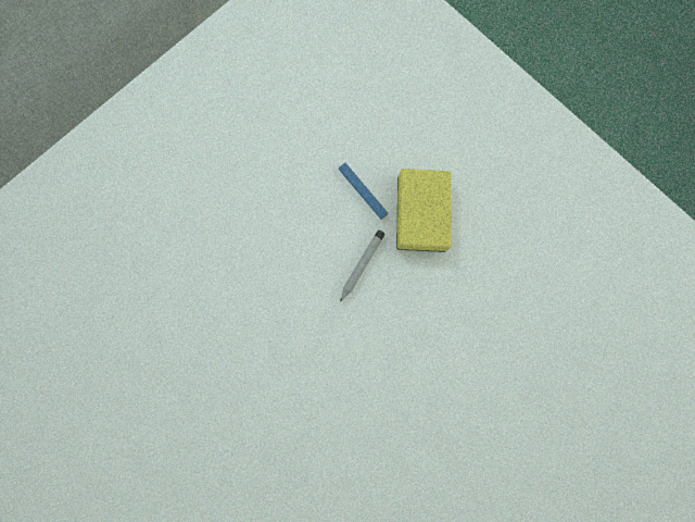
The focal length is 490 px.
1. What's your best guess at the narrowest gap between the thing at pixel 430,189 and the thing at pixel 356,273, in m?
0.015
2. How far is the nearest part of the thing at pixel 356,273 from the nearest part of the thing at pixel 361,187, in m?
0.015
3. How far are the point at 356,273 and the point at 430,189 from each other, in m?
0.140
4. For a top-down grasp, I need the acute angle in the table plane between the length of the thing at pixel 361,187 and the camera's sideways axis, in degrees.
51
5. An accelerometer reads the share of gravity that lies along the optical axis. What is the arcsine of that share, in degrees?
79
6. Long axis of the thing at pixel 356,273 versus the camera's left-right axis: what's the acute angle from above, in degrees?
59
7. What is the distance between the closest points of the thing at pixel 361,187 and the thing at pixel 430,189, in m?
0.012
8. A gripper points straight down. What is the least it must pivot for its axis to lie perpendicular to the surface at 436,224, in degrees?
0
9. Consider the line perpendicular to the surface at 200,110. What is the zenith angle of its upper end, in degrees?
0
